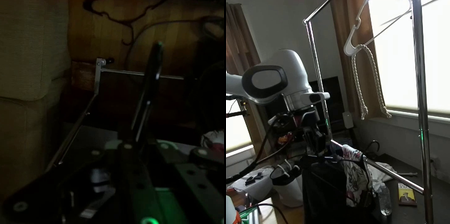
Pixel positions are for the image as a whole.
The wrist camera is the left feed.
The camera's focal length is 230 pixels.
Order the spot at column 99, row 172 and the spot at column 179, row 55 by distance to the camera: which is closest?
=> the spot at column 99, row 172
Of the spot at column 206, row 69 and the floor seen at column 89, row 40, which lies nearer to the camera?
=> the spot at column 206, row 69
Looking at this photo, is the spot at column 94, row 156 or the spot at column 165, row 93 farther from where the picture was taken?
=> the spot at column 165, row 93
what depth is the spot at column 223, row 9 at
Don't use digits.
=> one hundred four centimetres
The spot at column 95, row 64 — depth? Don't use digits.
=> one hundred nineteen centimetres
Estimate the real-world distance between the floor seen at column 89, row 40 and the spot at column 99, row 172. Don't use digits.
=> one hundred twelve centimetres
